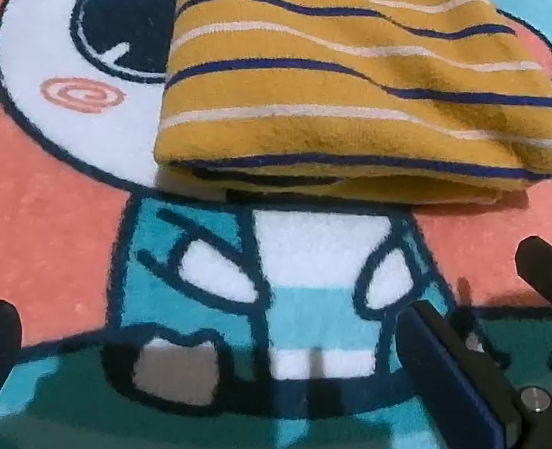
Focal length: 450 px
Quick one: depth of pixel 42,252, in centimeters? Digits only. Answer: 19.2
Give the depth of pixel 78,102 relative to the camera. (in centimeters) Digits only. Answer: 21.8
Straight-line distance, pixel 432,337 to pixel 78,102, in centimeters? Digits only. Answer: 20.9
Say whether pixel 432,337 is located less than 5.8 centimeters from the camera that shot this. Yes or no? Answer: no
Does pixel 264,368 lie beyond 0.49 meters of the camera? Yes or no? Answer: no
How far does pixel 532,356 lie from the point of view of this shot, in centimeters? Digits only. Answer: 22.6
